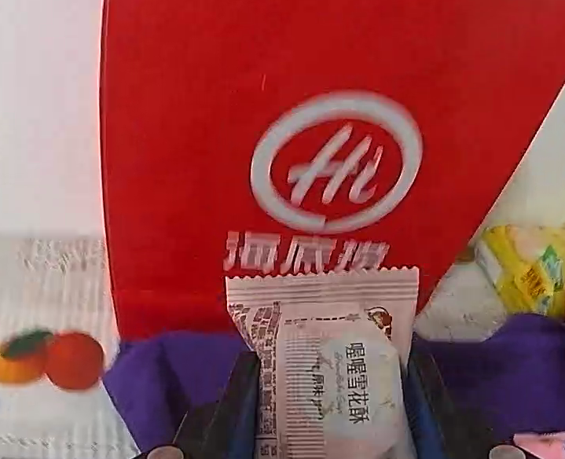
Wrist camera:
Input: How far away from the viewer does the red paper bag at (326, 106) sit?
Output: Approx. 20.6 centimeters
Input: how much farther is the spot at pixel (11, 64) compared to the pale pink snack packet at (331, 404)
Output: Approx. 16.7 centimeters
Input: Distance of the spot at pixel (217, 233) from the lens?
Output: Approx. 25.6 centimeters
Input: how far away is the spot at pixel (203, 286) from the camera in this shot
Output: Approx. 28.6 centimeters
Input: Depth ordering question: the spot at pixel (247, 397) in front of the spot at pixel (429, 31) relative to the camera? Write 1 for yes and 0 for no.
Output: 1
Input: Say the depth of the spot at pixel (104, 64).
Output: Approx. 17.7 centimeters
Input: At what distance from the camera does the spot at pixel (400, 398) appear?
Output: Approx. 10.4 centimeters
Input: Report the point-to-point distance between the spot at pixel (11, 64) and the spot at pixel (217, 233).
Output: Approx. 18.5 centimeters
